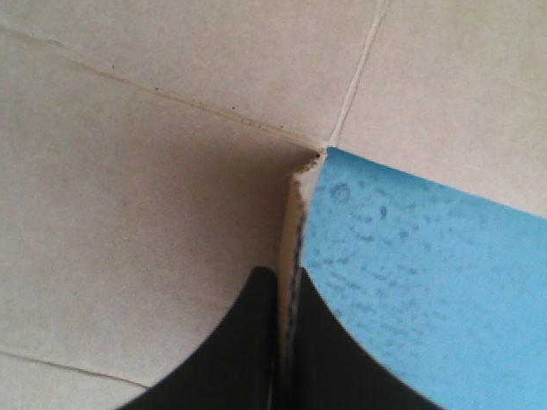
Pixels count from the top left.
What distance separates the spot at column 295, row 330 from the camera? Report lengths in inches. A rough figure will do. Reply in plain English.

The camera's distance to the spot at column 295, row 330 comes out to 4 in.

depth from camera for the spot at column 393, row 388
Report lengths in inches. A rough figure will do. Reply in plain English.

From where the picture was taken, the spot at column 393, row 388 is about 3 in away.

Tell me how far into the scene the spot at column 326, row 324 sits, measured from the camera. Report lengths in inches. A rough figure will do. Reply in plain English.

The spot at column 326, row 324 lies at roughly 4 in from the camera.

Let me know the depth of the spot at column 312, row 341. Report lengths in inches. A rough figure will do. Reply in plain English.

The depth at the spot at column 312, row 341 is 3 in.

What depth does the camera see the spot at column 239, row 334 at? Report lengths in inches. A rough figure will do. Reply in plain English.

The estimated depth of the spot at column 239, row 334 from the camera is 3 in.

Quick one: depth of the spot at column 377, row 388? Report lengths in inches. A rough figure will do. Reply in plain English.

The range from the camera to the spot at column 377, row 388 is 3 in.

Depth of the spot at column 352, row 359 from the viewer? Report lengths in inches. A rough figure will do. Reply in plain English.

The camera's distance to the spot at column 352, row 359 comes out to 3 in.

